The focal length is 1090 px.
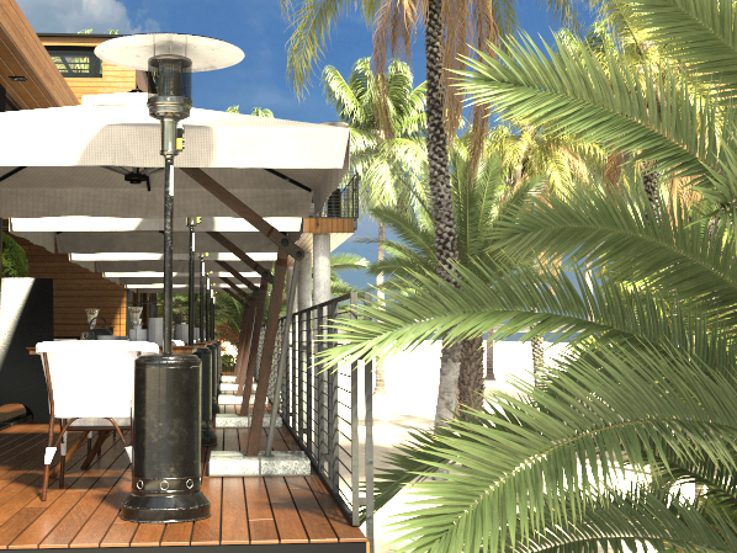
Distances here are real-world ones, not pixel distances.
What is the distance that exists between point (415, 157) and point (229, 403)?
38945mm

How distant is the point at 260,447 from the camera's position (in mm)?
7991

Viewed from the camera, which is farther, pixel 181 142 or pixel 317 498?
pixel 317 498

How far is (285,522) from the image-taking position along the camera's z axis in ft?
15.7

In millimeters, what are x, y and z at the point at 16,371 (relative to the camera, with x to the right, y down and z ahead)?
(-3358, 906, 10337)

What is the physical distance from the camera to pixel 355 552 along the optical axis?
4.42 m

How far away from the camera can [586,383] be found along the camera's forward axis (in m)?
3.45

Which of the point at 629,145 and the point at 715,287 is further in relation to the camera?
the point at 715,287

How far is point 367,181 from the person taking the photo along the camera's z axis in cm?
5196

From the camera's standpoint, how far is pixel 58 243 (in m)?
11.0

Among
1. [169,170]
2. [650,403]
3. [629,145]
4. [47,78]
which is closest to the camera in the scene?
[650,403]

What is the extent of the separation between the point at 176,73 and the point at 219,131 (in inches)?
23.8

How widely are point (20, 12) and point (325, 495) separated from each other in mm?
4660

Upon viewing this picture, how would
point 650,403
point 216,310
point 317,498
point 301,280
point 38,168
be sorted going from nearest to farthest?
point 650,403 < point 317,498 < point 38,168 < point 301,280 < point 216,310

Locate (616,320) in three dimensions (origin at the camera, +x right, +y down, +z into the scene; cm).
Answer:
(102, 18, 457)

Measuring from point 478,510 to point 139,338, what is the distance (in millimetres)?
3777

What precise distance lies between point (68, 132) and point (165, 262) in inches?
38.9

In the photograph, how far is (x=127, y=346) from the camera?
5427 millimetres

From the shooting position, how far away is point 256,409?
21.7 ft

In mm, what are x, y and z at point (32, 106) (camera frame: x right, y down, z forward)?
(-3165, -1601, 10098)

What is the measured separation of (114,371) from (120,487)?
0.81m

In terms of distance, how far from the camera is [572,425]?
11.0 feet
